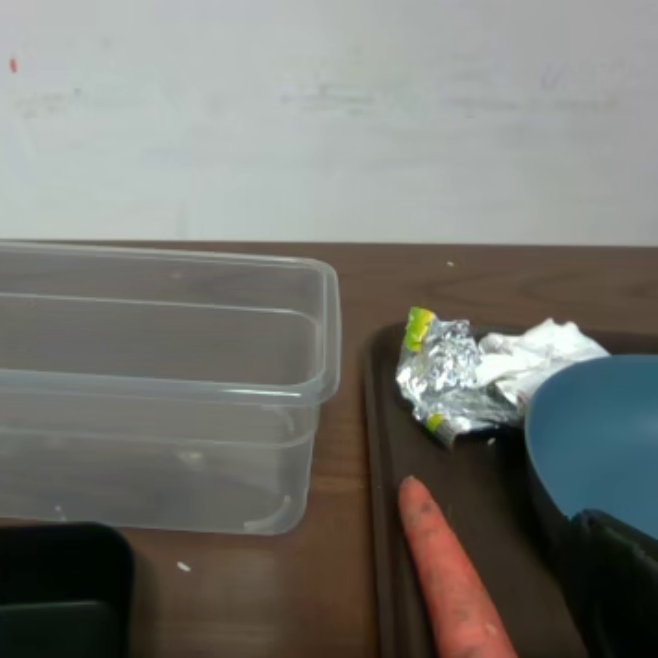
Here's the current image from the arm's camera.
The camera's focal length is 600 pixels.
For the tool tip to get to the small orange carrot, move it 0.075m to the right, 0.135m down and 0.083m forward.
